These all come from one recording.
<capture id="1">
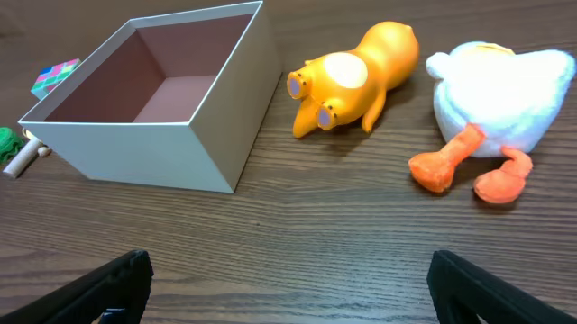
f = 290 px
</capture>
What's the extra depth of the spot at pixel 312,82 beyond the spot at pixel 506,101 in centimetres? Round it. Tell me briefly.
Estimated 6 cm.
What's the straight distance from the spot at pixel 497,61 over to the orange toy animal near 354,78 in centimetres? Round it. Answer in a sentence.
That's roughly 10 cm.
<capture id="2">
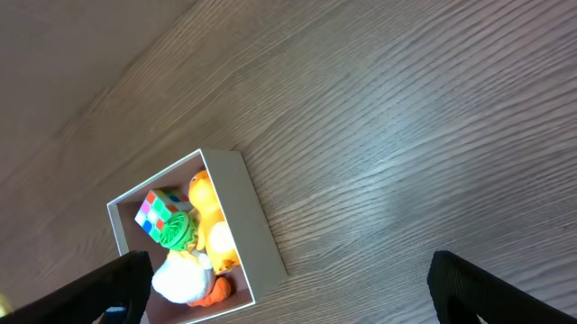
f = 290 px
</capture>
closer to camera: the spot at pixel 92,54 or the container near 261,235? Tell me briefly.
Closer: the container near 261,235
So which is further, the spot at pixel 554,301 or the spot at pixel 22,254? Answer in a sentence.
The spot at pixel 22,254 is the farther one.
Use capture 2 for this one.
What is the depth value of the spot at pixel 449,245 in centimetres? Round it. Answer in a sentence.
It's about 33 cm away.
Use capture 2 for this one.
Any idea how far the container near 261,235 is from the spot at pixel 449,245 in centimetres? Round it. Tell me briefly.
About 23 cm, straight-line.
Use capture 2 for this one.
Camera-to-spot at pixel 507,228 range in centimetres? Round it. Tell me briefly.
Approximately 30 cm.
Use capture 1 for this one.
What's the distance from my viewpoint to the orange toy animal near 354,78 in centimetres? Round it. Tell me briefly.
About 25 cm from the camera.
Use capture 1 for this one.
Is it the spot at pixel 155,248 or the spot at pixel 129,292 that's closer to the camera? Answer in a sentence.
The spot at pixel 129,292 is closer.
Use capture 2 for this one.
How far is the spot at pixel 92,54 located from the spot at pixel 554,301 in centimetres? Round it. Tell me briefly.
About 71 cm.
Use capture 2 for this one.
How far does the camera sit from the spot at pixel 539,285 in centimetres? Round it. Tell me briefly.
About 29 cm.
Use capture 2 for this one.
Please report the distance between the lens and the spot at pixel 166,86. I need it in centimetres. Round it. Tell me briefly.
51 cm, roughly.
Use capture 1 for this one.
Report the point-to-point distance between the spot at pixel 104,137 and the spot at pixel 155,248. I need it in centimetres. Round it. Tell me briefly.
roughly 11 cm
